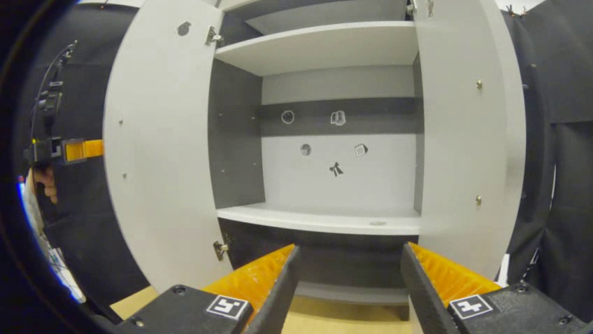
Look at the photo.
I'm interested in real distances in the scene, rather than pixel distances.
The spot at pixel (373,183) to the spot at pixel (493,52), how far? Round it. Spell it out. Answer: sixty-one centimetres
The spot at pixel (173,171) to the spot at pixel (538,157), how far? Round it. Spell it out. Answer: one hundred thirty centimetres
The spot at pixel (282,33) to the spot at pixel (396,313), how far? Round it. Spell it out. Answer: eighty-two centimetres
What's the depth of the spot at pixel (347,27) in this frame? Round it. Spell it out. Answer: thirty-four centimetres
What's the depth of the spot at pixel (493,52) in this frame? Round it. Spell it out. Answer: eight centimetres
